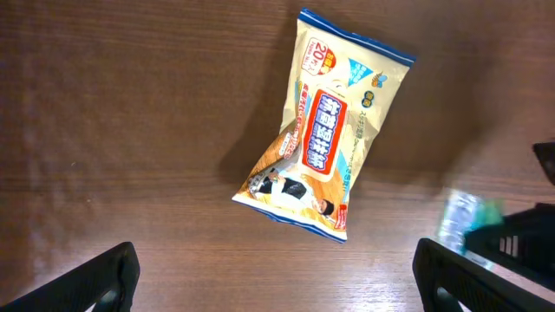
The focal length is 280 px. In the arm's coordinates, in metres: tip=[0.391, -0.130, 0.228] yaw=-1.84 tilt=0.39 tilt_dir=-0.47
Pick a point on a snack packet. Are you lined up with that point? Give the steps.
Snack packet: at (349, 70)
Where the gripper would land: (262, 175)
Offset right in the picture ≈ 0.095 m
Offset up in the picture ≈ 0.112 m
Picture right, in the arm's axes = (cos(yaw), sin(yaw)) = (cos(-1.84), sin(-1.84)) = (-0.266, -0.964)
Picture up, in the arm's axes = (-sin(yaw), cos(yaw)) = (0.964, -0.266)
Move = offset right · picture right + offset up · picture up = 0.095 · (-0.266, -0.964) + 0.112 · (0.964, -0.266) = (0.083, -0.121) m
New position = tip + move = (0.391, -0.130) + (0.083, -0.121) = (0.474, -0.251) m
Length of the move = √(0.083² + (-0.121)²) = 0.147 m
Lined up (within 0.02 m)? 0.147 ≥ 0.02, so no
